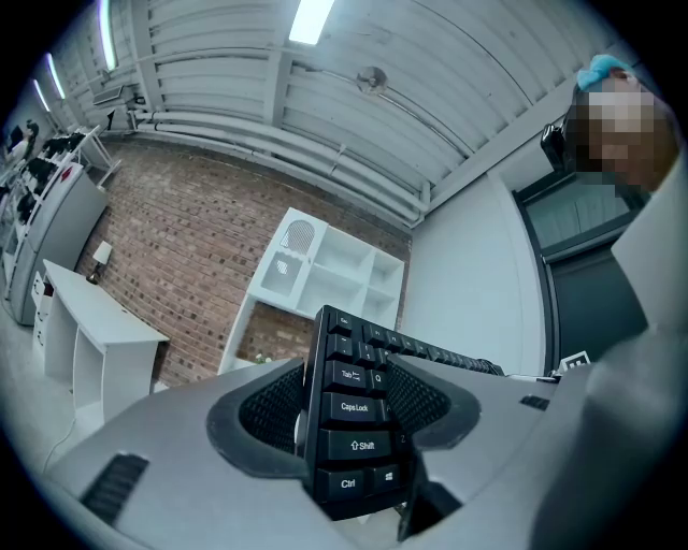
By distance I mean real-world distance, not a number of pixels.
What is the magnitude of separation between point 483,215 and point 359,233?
114.8cm

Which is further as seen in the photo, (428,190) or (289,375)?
(428,190)

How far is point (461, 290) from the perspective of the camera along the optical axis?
3.523 feet

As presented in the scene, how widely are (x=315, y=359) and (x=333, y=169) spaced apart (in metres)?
1.638

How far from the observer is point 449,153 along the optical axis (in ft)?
3.913

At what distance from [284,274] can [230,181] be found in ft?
4.161

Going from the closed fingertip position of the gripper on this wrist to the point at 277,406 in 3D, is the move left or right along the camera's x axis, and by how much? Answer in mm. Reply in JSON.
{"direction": "left", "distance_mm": 45}

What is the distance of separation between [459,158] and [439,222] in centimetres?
70.7

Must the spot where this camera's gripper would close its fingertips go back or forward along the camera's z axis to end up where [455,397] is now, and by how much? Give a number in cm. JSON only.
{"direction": "back", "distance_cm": 5.8}

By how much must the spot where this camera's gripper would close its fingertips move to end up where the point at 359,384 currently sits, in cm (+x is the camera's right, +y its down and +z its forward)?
(0.2, 2.0, -1.3)

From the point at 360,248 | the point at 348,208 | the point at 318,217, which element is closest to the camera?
the point at 360,248

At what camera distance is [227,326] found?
99.9 cm

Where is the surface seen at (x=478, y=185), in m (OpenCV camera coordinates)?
(1.257, -0.847, 1.138)

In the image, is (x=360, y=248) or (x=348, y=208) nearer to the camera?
(x=360, y=248)

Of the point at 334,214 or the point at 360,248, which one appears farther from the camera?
the point at 334,214

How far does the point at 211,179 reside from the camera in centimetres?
121.5

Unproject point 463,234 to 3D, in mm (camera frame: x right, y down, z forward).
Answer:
(1039, -358, 1201)

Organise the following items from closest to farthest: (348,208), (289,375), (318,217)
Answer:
(289,375) < (318,217) < (348,208)

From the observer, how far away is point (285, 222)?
102.9 centimetres

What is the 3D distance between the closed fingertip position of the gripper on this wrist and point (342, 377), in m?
0.022

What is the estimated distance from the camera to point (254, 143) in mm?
1186

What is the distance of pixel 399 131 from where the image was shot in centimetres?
118.9

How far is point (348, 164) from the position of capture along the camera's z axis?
1.260 meters

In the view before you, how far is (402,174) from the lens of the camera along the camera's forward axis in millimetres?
1584

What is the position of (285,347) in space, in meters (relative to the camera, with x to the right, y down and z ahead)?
(-0.438, 0.537, 1.111)

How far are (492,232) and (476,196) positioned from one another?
1.525ft

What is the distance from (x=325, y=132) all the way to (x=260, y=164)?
77.6cm
